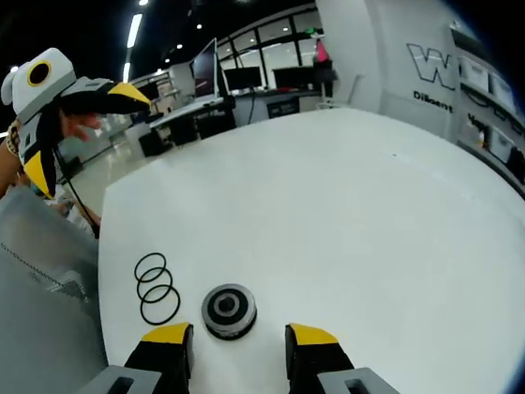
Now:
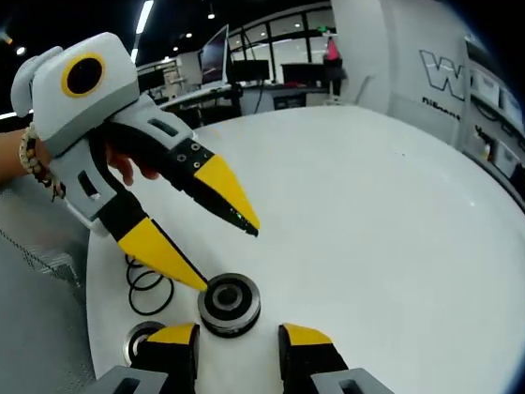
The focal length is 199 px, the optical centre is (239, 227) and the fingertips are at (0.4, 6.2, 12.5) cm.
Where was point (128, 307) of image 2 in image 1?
[141, 319]
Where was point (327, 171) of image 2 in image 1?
[319, 179]
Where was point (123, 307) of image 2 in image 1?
[135, 319]
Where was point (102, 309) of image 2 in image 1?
[115, 322]
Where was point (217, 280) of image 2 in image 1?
[216, 290]
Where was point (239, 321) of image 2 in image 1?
[238, 324]
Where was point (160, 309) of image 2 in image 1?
[169, 318]
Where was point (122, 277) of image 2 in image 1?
[133, 292]
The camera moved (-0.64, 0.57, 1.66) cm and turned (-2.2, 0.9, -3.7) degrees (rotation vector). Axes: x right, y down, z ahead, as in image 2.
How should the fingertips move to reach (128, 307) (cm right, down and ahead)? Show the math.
In image 1: (141, 319)
Lens distortion: too large to triangulate
Depth ≈ 14.1 cm
Right of the camera ≈ -9.5 cm
Down from the camera ≈ 6.8 cm
Offset = (right, down, depth) − fingertips = (-9.5, 6.8, 14.1) − (0.4, 6.2, 12.5) = (-9.9, 0.6, 1.6) cm
Would closing now pinch that exact spot? no
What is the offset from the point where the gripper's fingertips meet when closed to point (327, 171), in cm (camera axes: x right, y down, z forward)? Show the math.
In image 1: (319, 179)
Lens distortion: too large to triangulate
Depth ≈ 26.2 cm
Right of the camera ≈ 12.9 cm
Down from the camera ≈ -8.3 cm
Offset = (right, down, depth) − fingertips = (12.9, -8.3, 26.2) − (0.4, 6.2, 12.5) = (12.5, -14.5, 13.7) cm
Would closing now pinch that exact spot? no
